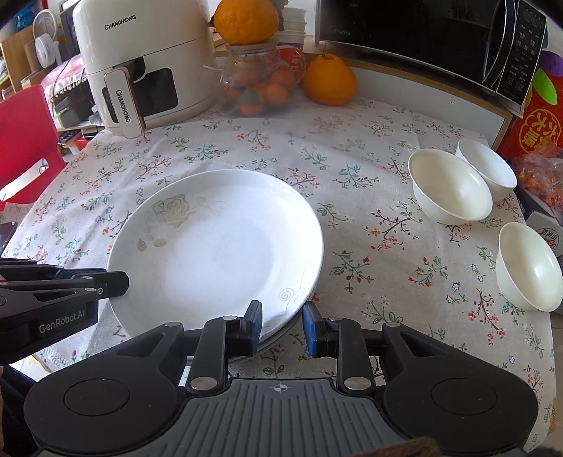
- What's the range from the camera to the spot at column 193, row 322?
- 0.162 m
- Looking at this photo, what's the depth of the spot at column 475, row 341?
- 0.182 m
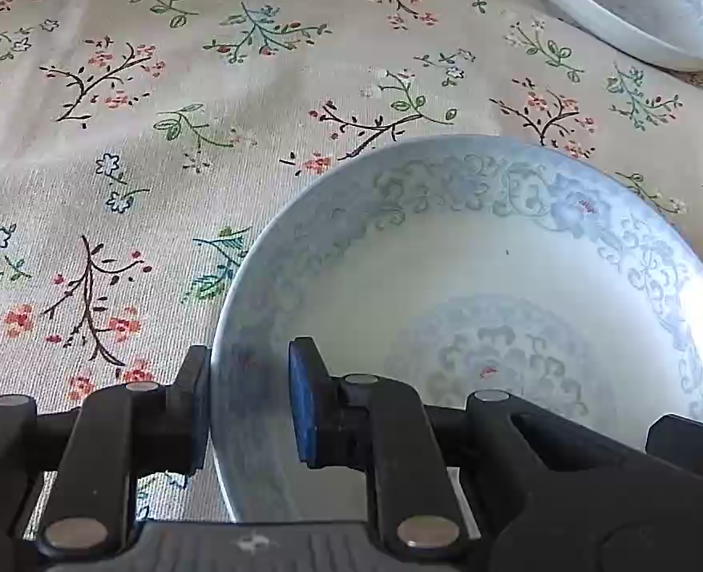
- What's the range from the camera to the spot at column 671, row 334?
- 0.187 m
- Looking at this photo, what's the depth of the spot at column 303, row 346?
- 0.139 m
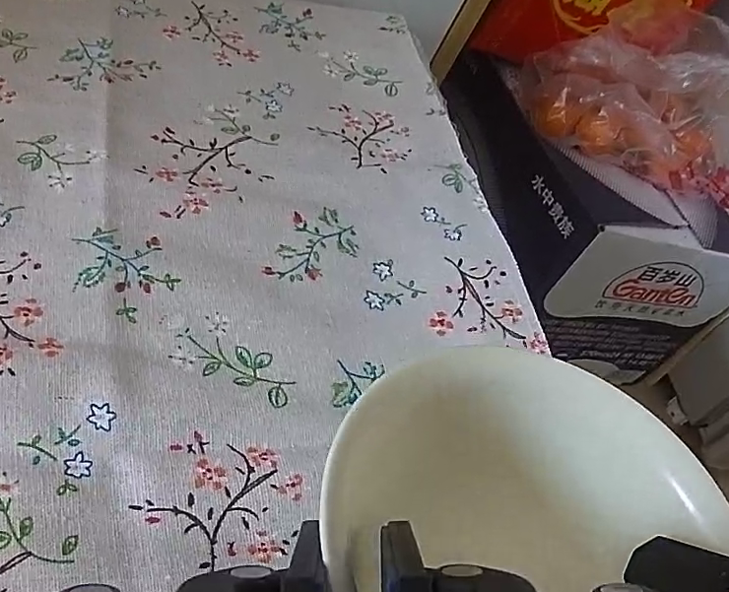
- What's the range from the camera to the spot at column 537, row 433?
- 0.183 m
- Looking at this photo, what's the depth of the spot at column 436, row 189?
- 0.356 m
